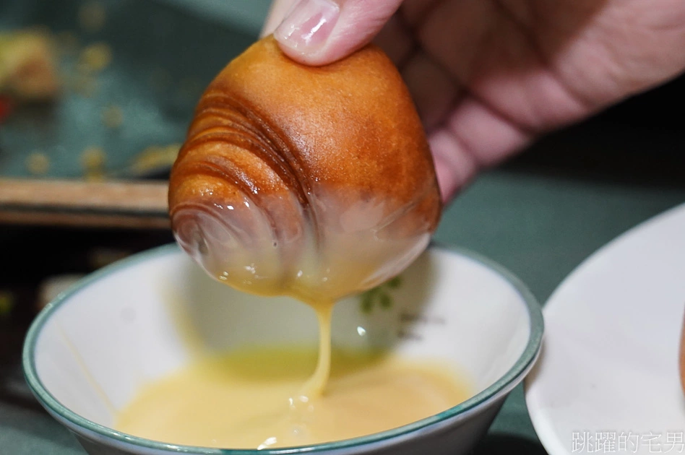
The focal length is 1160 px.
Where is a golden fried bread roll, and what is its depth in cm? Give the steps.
Location: (306, 175)
Edge pixels: (169, 191), (431, 162)
Size in the image = √((431 - 169)² + (191 - 162)²) = 264 px
True size ≈ 5.4 cm
Distance from the camera = focal length · true size / size in the image = 1160 · 5.4 / 264 = 23.7 cm
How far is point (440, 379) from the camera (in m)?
0.277
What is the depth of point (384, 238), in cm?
24.2
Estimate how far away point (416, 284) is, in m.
0.292
